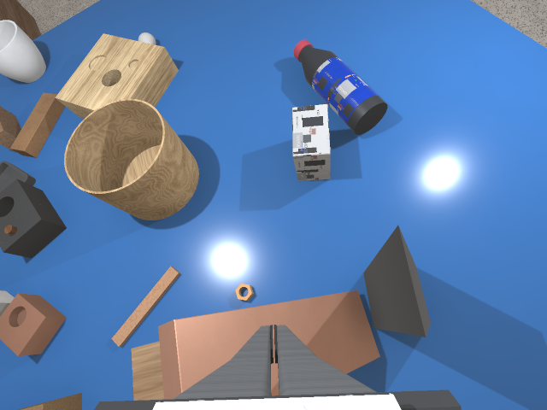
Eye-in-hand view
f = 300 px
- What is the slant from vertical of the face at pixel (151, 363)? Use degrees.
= 90
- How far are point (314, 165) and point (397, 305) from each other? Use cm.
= 21.3
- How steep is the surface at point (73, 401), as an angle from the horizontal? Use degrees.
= 90
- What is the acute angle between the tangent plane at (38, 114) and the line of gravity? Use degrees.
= 89
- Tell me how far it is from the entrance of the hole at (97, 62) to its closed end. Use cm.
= 0.3
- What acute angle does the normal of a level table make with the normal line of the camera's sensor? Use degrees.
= 23
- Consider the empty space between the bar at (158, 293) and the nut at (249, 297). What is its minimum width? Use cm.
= 8.5
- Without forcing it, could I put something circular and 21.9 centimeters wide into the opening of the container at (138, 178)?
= no
